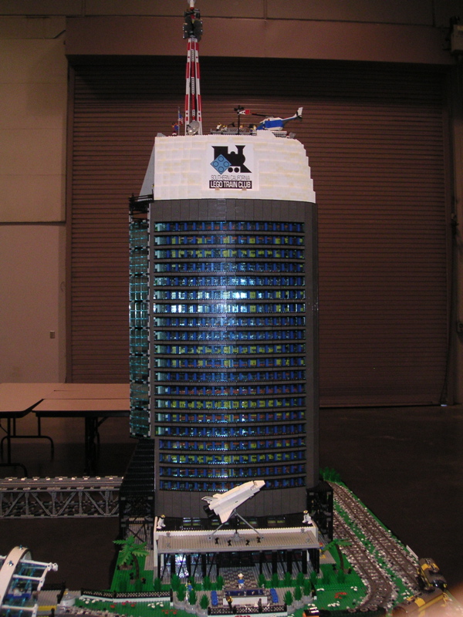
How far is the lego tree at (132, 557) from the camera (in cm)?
209.0
